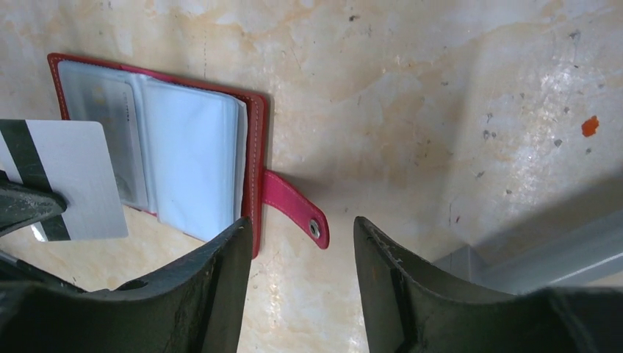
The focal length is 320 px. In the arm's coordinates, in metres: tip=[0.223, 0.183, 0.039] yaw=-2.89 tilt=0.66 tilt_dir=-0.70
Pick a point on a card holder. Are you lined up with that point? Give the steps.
Card holder: at (150, 84)
Spot straight below the gripper: (309, 216)
Error right in the image ≈ -0.102 m
Error up in the image ≈ 0.058 m
Image right, in the arm's axes = (cos(yaw), sin(yaw)) = (cos(-2.89), sin(-2.89)) = (-0.969, -0.249)
Image up, in the arm's axes = (-sin(yaw), cos(yaw)) = (0.249, -0.969)
Move = error right × image right + error up × image up = -0.102 × (-0.969, -0.249) + 0.058 × (0.249, -0.969) = (0.113, -0.031) m
Target = tip + move = (0.223, 0.183) + (0.113, -0.031) = (0.336, 0.152) m
Length of the move = √(0.113² + (-0.031)²) = 0.117 m
Lined up (within 0.02 m)? 0.117 ≥ 0.02, so no
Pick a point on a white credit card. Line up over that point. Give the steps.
White credit card: at (55, 157)
Spot straight below the gripper: (309, 216)
Error right in the image ≈ -0.146 m
Error up in the image ≈ 0.019 m
Image right, in the arm's axes = (cos(yaw), sin(yaw)) = (cos(-2.89), sin(-2.89)) = (-0.969, -0.249)
Image up, in the arm's axes = (-sin(yaw), cos(yaw)) = (0.249, -0.969)
Move = error right × image right + error up × image up = -0.146 × (-0.969, -0.249) + 0.019 × (0.249, -0.969) = (0.146, 0.018) m
Target = tip + move = (0.223, 0.183) + (0.146, 0.018) = (0.369, 0.201) m
Length of the move = √(0.146² + 0.018²) = 0.147 m
Lined up before the move (within 0.02 m)? 0.147 ≥ 0.02, so no
